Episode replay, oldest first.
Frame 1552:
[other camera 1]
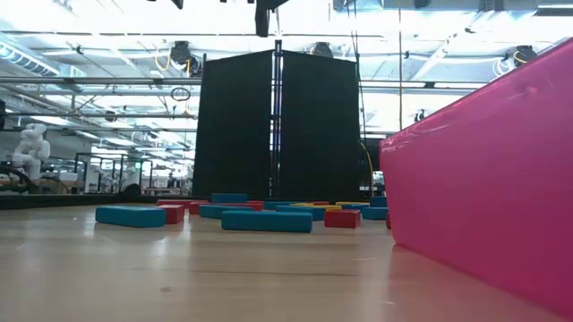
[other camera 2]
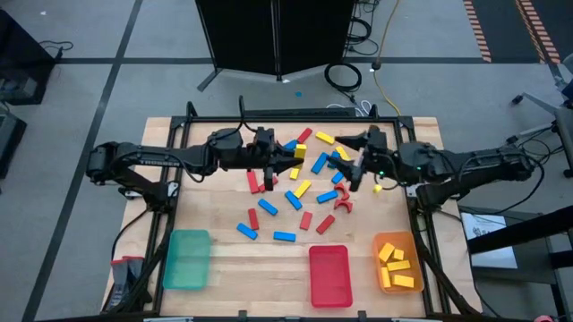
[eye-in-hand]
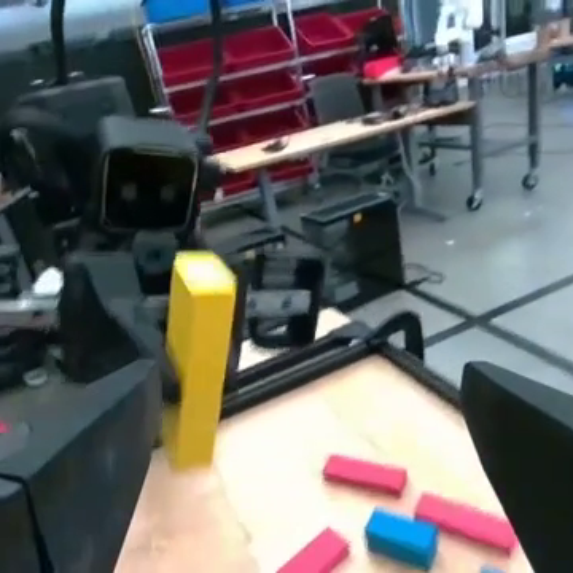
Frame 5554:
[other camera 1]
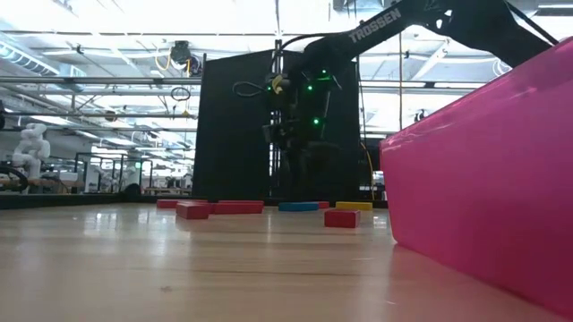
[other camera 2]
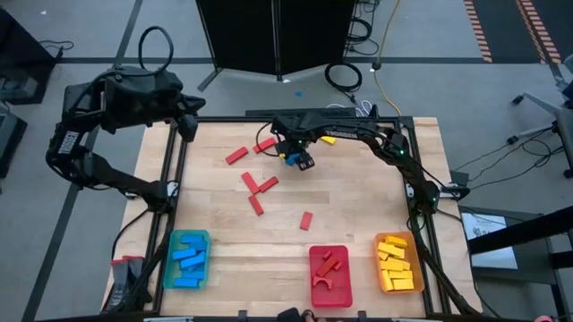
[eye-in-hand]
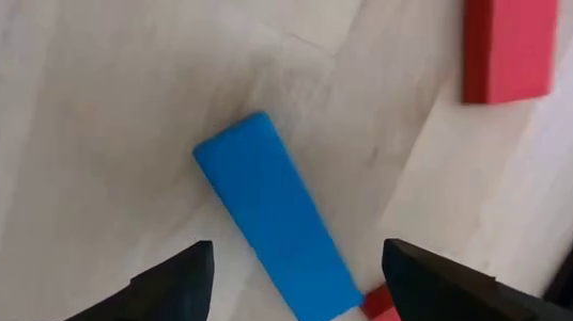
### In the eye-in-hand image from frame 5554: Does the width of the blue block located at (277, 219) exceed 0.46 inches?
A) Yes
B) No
A

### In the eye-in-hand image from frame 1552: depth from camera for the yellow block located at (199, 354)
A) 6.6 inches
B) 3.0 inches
A

